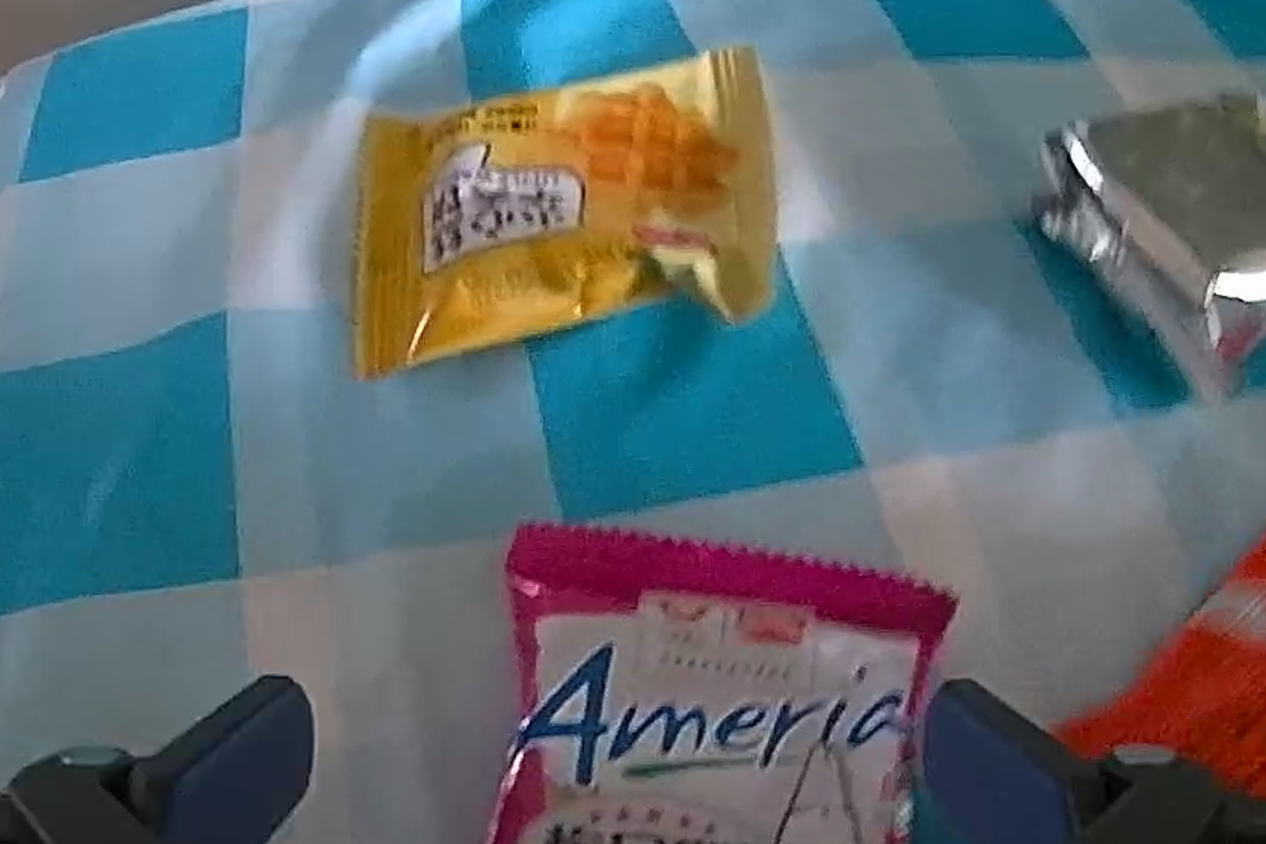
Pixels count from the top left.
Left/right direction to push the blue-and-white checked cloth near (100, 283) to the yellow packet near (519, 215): right.
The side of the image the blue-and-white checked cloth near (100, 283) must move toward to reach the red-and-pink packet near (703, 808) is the right.
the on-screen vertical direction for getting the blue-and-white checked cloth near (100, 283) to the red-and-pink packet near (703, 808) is down
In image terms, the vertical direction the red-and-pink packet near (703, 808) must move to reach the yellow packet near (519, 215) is up.
